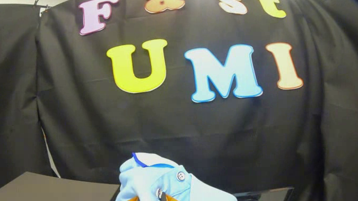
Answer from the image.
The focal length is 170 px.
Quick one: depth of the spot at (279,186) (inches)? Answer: 32.1 in.
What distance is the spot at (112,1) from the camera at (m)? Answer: 0.855 m.
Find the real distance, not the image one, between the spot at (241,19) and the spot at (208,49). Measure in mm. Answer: 317 mm.
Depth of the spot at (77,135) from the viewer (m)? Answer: 0.825 m.
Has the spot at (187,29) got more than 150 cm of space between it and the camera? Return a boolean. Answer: False
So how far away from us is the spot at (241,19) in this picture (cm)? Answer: 84.1 cm.
